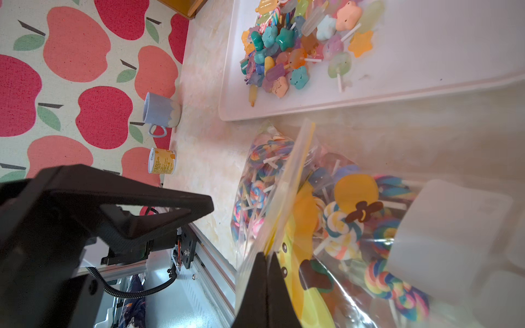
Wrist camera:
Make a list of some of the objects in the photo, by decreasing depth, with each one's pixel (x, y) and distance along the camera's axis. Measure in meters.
light blue mug: [163, 112], 0.563 m
small star charm: [285, 39], 0.225 m
colorful swirl lollipop: [238, 210], 0.204 m
colorful swirl lollipop: [261, 152], 0.193 m
colorful swirl lollipop: [258, 197], 0.181 m
colorful swirl lollipop: [266, 174], 0.179 m
small star charm: [360, 43], 0.174 m
white plastic tray: [422, 48], 0.139 m
colorful swirl lollipop: [320, 205], 0.128 m
colorful swirl lollipop: [336, 225], 0.118 m
colorful swirl lollipop: [345, 247], 0.115 m
colorful swirl lollipop: [414, 305], 0.112 m
colorful swirl lollipop: [380, 282], 0.110 m
colorful swirl lollipop: [389, 186], 0.104 m
colorful swirl lollipop: [383, 235], 0.100 m

